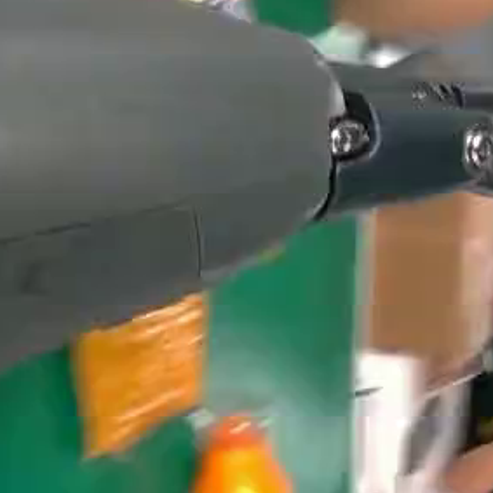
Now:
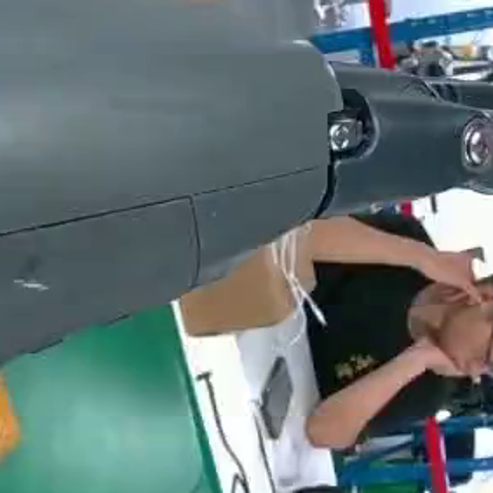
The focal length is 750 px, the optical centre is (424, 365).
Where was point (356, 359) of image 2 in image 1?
out of view
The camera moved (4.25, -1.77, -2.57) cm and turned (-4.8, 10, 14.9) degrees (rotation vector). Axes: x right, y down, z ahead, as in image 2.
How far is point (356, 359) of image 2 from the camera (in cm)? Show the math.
Same point in image 1: out of view, so can't triangulate
Depth ≈ 137.1 cm
